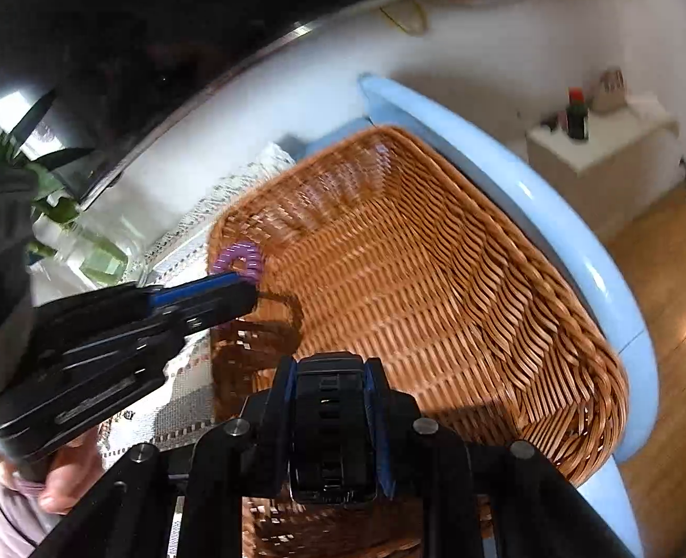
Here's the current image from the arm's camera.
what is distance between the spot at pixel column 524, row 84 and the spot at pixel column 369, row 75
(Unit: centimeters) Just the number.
31.9
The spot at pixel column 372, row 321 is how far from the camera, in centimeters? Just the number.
21.9
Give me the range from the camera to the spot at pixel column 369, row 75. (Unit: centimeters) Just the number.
31.8
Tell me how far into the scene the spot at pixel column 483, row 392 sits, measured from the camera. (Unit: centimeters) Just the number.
16.5
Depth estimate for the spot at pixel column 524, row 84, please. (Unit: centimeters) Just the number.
41.7
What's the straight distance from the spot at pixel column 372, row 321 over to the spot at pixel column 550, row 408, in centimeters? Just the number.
12.9
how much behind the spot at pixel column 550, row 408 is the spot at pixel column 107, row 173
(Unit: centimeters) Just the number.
15.1
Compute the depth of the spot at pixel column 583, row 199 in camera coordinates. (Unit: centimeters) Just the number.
49.1
